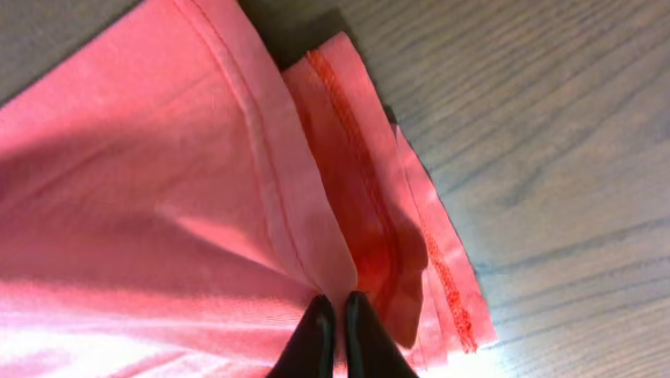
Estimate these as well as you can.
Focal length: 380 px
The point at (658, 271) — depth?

roughly 0.205 meters

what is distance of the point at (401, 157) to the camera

roughly 0.173 meters

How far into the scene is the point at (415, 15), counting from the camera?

roughly 0.153 meters

